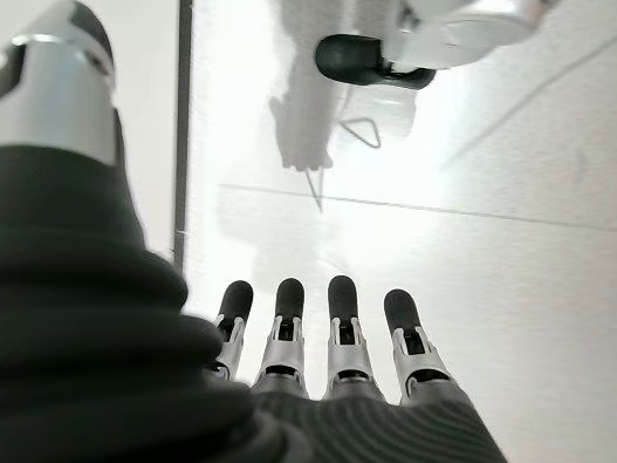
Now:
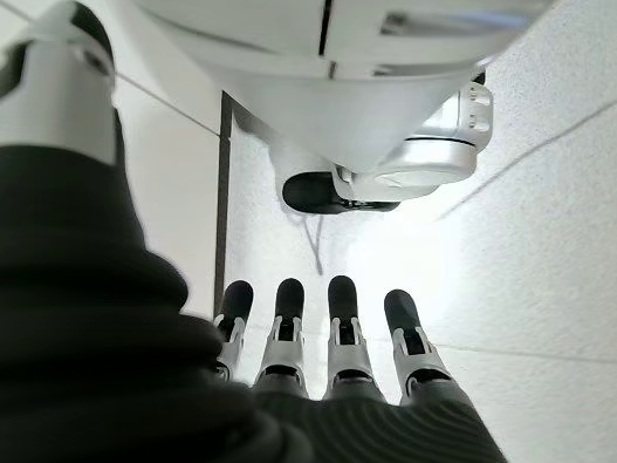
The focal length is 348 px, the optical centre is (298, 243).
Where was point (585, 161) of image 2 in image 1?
[565, 7]
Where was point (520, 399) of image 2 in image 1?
[474, 246]
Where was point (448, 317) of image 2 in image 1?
[416, 170]
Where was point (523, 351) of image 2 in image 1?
[482, 201]
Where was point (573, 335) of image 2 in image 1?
[530, 187]
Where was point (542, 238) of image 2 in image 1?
[513, 89]
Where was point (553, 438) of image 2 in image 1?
[500, 281]
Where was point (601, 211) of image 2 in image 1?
[574, 62]
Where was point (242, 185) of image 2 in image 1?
[216, 33]
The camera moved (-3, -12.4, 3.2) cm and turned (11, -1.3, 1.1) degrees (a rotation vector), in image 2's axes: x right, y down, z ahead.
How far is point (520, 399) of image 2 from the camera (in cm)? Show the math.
In image 1: (474, 246)
Lens distortion: small
Without the rotation = (474, 246) rotated by (-11, 1.3, -1.1) degrees = (488, 311)
Shift in y = 311 − 399 = -88 px
Pixels from centre = 311 − 243 = 68 px
Depth = (focal length × move down − pixels from centre × move ahead) / shift = (348 × (-12.4) − 68 × 3.2) / (-88) = (-4315.2 − 217.6) / (-88) = -4532.8 / (-88) = 51.5 cm
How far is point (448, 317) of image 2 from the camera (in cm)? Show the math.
In image 1: (416, 170)
Lens distortion: small
Without the rotation = (416, 170) rotated by (-11, 1.3, -1.1) degrees = (421, 235)
Shift in y = 235 − 317 = -82 px
Pixels from centre = 235 − 243 = -8 px
Depth = (focal length × move down − pixels from centre × move ahead) / shift = (348 × (-12.4) − (-8) × 3.2) / (-82) = (-4315.2 − (-25.6)) / (-82) = -4289.6 / (-82) = 52.3 cm
